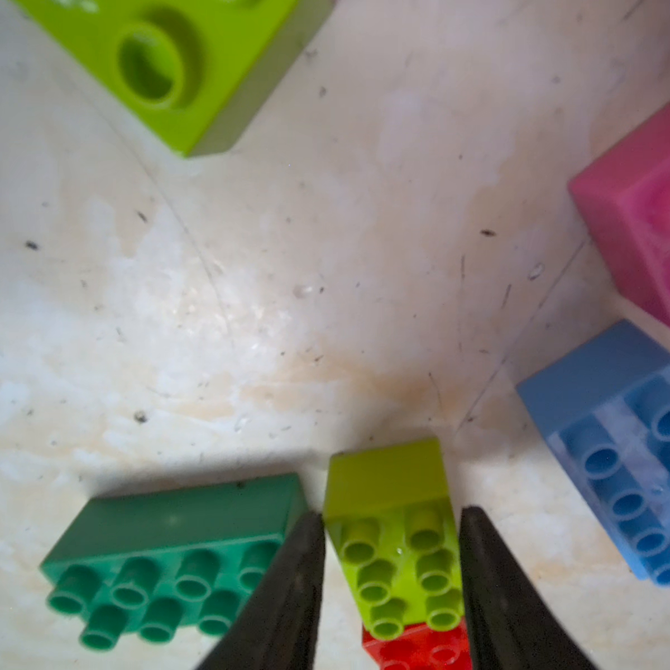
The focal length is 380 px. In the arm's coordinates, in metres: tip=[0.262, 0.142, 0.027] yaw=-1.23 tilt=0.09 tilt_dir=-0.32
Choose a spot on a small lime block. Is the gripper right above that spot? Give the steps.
Small lime block: at (387, 481)
Where the gripper would land: (389, 544)
Gap right in the picture: about 0.001 m
Gap up in the picture: about 0.014 m
Picture right, in the arm's axes = (cos(yaw), sin(yaw)) = (cos(-1.23), sin(-1.23)) = (0.334, -0.942)
Picture up, in the arm's axes = (-sin(yaw), cos(yaw)) = (0.942, 0.334)
Move = gap right * picture right + gap up * picture up = 0.001 * (0.334, -0.942) + 0.014 * (0.942, 0.334) = (0.014, 0.004) m
Target = tip + move = (0.262, 0.142) + (0.014, 0.004) = (0.276, 0.146) m
Length of the move = sqrt(0.014^2 + 0.004^2) = 0.015 m
Lined up (within 0.02 m)? 0.015 < 0.02, so yes
